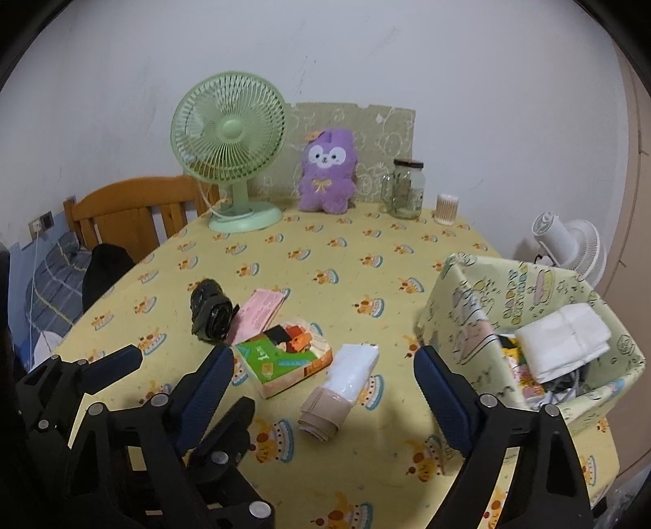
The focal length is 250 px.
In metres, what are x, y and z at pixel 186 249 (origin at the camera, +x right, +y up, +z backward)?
(-0.263, 0.059, -0.429)

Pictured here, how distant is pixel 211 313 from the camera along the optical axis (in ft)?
0.70

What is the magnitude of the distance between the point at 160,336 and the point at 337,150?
52.6 centimetres

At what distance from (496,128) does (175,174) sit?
99.1 centimetres

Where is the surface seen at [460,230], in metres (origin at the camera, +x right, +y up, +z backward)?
(0.324, 0.117, -0.523)

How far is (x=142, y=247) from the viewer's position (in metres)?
0.79

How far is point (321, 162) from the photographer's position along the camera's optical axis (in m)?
0.54

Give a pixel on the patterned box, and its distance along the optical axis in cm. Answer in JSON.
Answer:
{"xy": [467, 313], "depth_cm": 14.1}

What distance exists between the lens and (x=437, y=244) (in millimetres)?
447

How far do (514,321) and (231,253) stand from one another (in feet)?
1.40

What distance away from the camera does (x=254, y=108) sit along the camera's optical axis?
0.35 metres

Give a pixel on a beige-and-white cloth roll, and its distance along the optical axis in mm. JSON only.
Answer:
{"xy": [341, 390], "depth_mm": 179}

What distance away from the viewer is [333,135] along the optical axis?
0.55 metres

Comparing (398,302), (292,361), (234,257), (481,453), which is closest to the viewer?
(481,453)

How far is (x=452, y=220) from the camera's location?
0.55m

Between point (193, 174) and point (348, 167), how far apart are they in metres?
0.35

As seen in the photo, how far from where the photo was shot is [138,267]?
1.221 feet

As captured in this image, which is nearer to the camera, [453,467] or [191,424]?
[191,424]

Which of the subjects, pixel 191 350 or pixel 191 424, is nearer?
pixel 191 424
